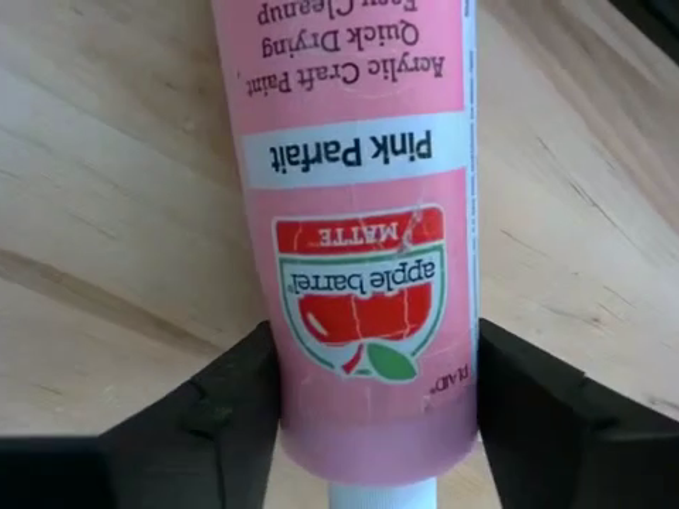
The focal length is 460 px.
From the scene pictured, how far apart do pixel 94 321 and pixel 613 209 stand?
151mm

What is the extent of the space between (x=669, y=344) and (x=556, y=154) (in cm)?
8.4

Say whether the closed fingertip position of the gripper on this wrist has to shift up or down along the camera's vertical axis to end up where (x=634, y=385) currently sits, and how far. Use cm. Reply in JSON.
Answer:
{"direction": "down", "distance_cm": 2.5}

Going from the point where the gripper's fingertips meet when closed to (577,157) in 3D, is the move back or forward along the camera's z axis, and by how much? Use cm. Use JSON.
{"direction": "forward", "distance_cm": 2.5}

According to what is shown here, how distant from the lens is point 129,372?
116 millimetres

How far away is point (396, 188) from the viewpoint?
0.074 m

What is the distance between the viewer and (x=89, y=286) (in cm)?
10.9

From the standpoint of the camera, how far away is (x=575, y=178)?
0.448ft

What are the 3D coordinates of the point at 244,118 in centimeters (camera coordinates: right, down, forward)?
(-1.7, -2.4, 7.9)

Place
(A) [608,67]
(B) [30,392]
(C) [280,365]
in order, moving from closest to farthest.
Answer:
(C) [280,365] < (B) [30,392] < (A) [608,67]

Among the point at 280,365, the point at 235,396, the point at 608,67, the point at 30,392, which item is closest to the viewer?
the point at 235,396

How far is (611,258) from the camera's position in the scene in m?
0.146

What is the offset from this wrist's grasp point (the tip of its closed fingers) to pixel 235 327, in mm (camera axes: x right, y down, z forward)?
(-35, -1, 11)

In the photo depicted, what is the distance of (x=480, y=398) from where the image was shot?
91mm

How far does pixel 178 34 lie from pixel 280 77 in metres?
0.047

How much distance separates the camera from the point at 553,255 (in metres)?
0.140

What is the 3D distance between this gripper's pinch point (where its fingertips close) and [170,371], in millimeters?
53

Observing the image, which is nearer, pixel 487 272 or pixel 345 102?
pixel 345 102

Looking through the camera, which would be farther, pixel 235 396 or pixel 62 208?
pixel 62 208

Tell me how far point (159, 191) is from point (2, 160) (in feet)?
0.110

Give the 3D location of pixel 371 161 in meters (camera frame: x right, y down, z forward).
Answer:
(0.005, -0.014, 0.072)

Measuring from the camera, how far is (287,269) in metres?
0.080

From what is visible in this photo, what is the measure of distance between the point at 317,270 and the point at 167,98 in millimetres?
60

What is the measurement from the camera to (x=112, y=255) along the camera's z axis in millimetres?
109

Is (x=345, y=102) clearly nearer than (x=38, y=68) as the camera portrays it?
Yes

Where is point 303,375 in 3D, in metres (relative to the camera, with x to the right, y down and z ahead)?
(-0.007, 0.022, 0.084)

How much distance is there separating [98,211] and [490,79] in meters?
0.105
